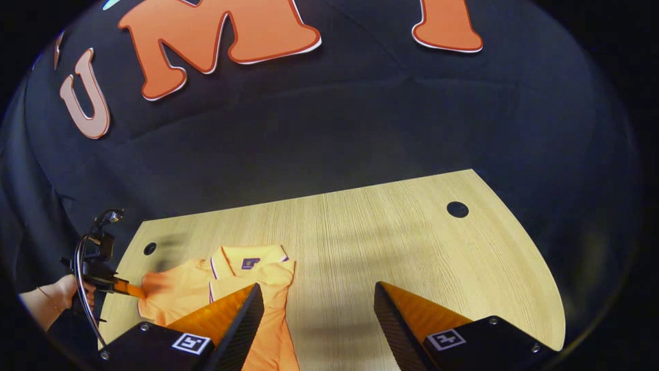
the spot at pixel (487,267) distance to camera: 0.306m.
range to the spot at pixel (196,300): 0.324m.
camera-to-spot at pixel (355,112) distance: 0.390m.
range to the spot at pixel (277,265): 0.388m.
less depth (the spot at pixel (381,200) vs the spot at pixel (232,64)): The spot at pixel (232,64).
